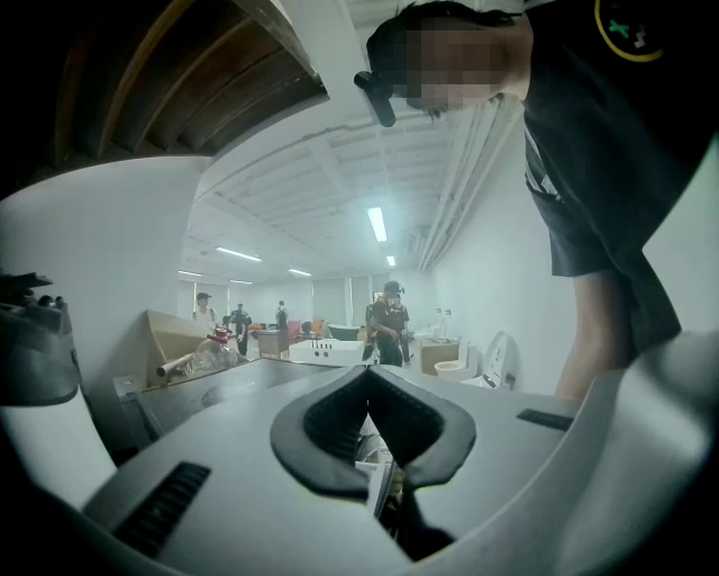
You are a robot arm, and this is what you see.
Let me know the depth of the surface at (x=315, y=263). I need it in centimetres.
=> The surface at (x=315, y=263) appears at a camera distance of 478.1 centimetres.
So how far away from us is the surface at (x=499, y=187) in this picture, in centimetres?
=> From where the picture was taken, the surface at (x=499, y=187) is about 134.5 centimetres away.
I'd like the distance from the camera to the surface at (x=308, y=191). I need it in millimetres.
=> The surface at (x=308, y=191) lies at roughly 2052 millimetres from the camera.
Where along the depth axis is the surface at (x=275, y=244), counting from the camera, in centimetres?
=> The distance from the camera to the surface at (x=275, y=244) is 346.9 centimetres.
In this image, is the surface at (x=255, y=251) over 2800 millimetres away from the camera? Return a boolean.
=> True
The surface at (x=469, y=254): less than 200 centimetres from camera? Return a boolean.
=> False
